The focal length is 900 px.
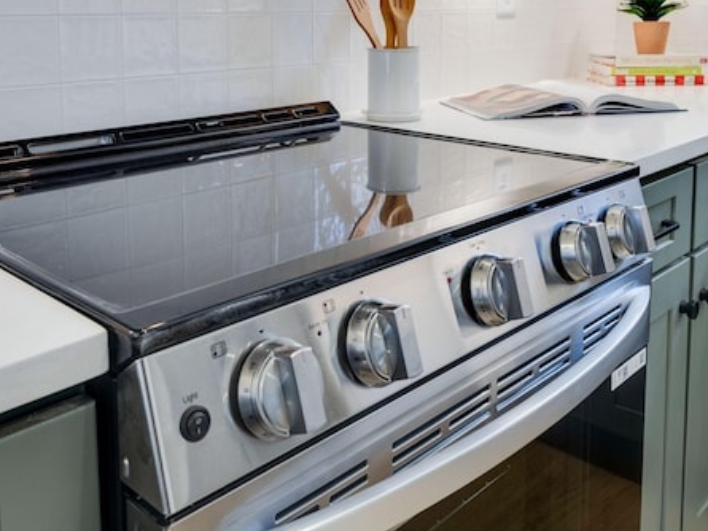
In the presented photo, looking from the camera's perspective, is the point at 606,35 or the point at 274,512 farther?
the point at 606,35

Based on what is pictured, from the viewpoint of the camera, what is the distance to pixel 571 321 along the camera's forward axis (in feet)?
3.58

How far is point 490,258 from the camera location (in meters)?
0.92

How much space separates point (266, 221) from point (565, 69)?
1.59m

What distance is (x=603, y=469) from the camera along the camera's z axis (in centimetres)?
124

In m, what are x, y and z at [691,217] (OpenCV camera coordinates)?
(0.56, -0.08, 1.50)

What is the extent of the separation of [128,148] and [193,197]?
28 centimetres

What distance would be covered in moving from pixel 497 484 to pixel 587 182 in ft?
1.28

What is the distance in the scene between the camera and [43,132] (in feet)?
4.03

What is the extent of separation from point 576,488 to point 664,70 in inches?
51.2

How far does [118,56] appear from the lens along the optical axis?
1.29m

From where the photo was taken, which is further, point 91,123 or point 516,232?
point 91,123

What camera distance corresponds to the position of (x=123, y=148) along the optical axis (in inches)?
50.0

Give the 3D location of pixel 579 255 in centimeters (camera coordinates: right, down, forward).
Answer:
(26, -1, 104)

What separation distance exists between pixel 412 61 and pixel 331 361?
0.94m

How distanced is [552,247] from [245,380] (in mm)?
497

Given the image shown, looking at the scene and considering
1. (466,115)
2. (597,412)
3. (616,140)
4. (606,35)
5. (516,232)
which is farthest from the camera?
(606,35)

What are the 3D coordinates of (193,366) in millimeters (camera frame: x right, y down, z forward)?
(-115, 72, 641)

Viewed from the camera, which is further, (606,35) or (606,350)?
(606,35)

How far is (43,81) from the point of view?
1214 mm

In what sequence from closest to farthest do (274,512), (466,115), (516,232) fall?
1. (274,512)
2. (516,232)
3. (466,115)

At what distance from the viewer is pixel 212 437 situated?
65cm

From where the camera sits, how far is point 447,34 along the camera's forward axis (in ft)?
6.23
